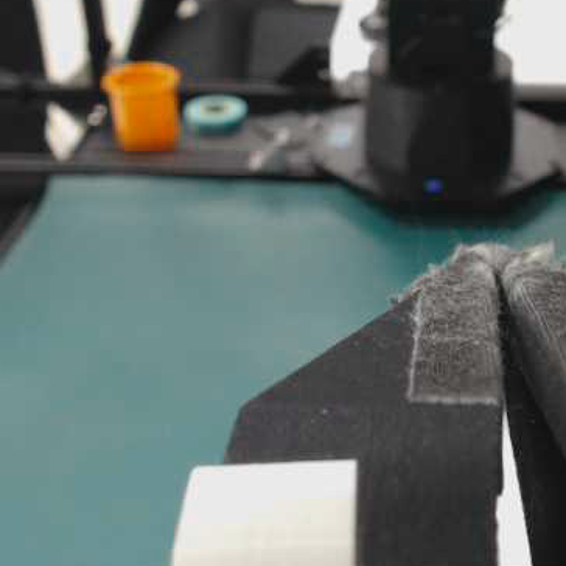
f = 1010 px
**Question:** Does the orange cup located at (140, 106) stretch wider than 25 millimetres?
A: No B: Yes
**Answer:** B

